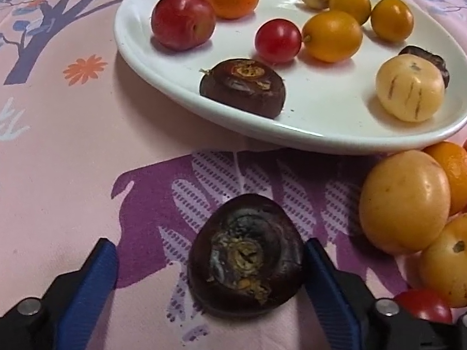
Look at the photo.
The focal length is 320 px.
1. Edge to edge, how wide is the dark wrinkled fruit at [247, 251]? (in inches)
1.7 in, roughly.
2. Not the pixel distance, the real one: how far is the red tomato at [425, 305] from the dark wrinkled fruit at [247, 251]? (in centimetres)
Estimated: 6.9 cm.
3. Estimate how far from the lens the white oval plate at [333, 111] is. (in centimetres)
The camera is 16.5 cm from the white oval plate at [333, 111].
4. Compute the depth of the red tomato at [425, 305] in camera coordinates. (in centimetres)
I'd estimate 8.4 cm.
